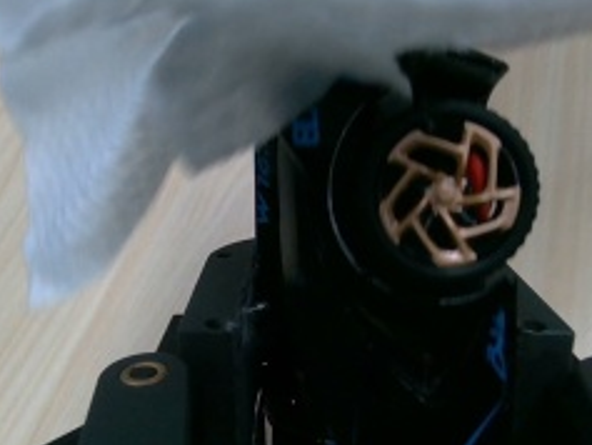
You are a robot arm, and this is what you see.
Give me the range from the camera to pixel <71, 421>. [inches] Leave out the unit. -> 7.1
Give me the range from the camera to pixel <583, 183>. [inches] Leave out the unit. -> 7.8
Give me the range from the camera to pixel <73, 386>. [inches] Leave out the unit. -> 7.4
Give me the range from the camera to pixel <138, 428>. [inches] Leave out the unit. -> 2.3
